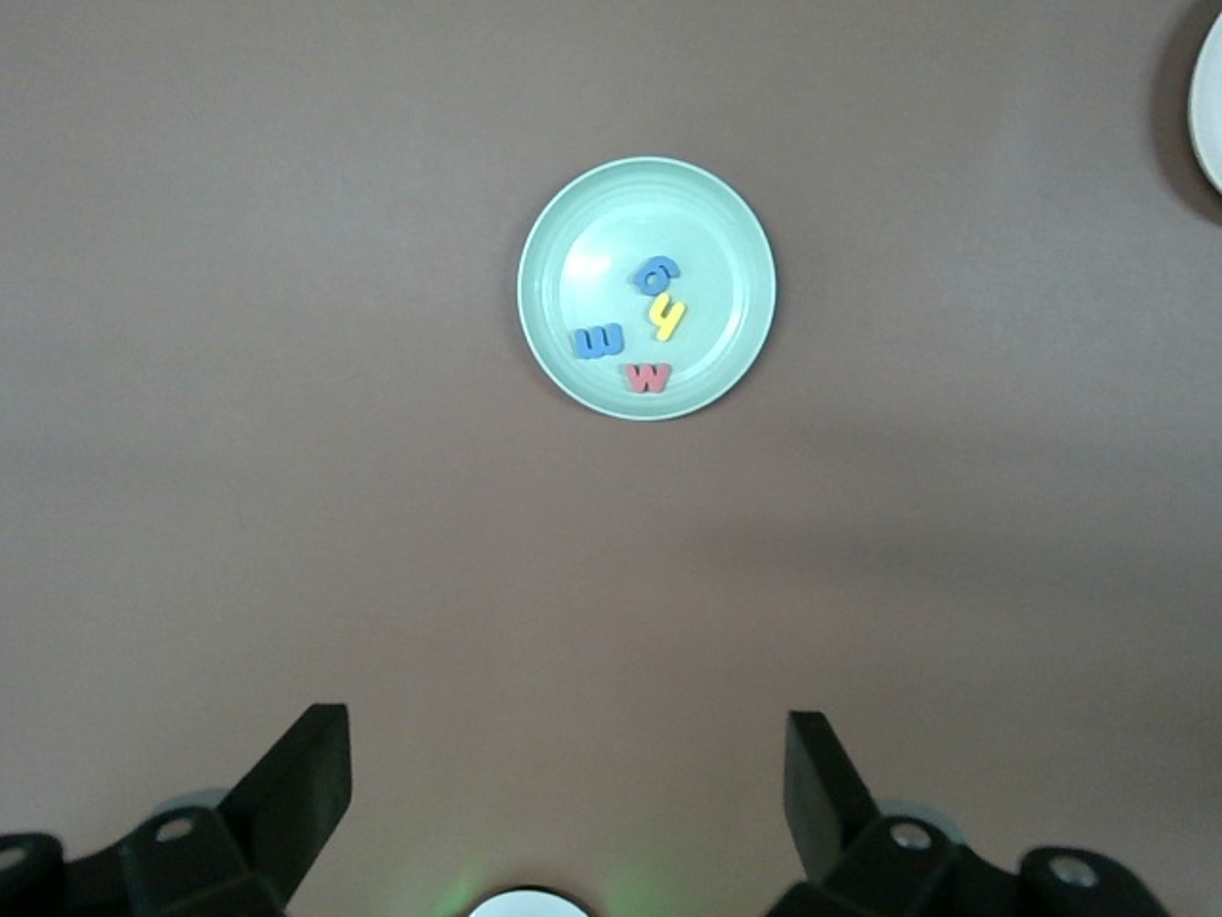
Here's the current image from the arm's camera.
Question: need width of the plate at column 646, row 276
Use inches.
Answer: Roughly 7.8 inches.

